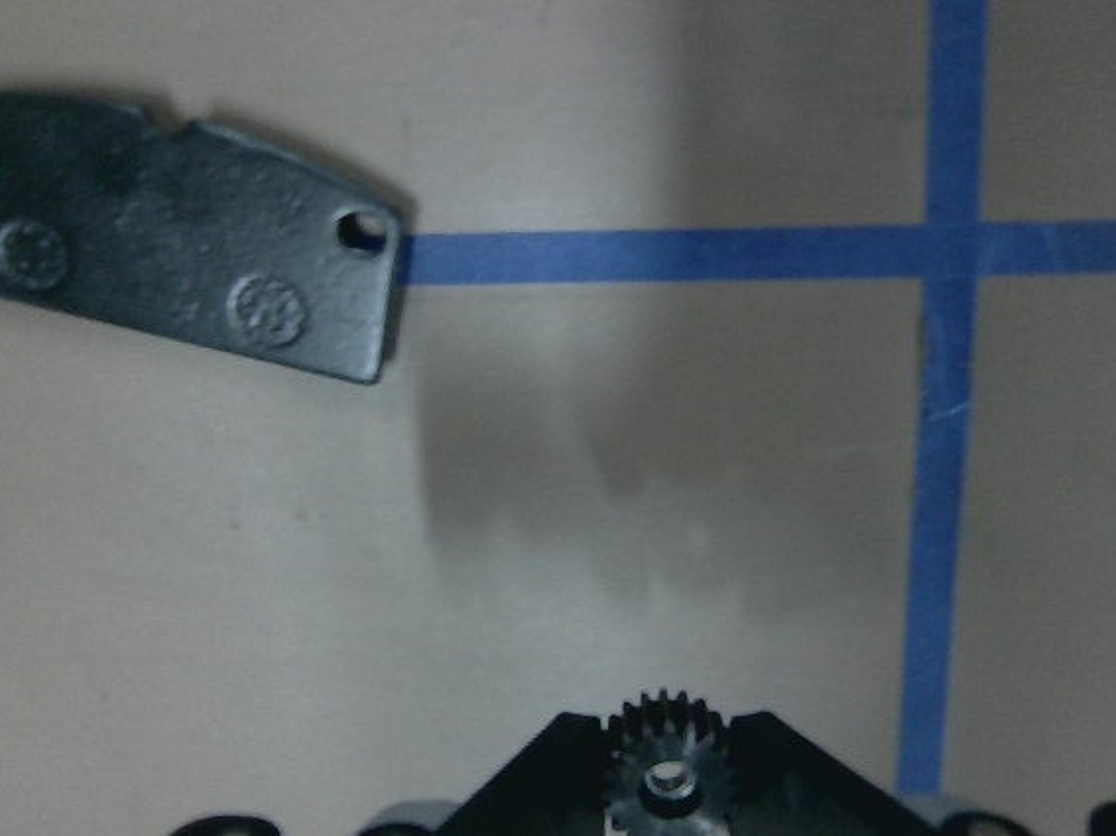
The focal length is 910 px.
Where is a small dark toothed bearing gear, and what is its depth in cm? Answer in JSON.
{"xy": [670, 783], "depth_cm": 13.0}
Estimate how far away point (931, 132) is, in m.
0.166
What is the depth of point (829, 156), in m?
0.168
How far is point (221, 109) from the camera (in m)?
0.171
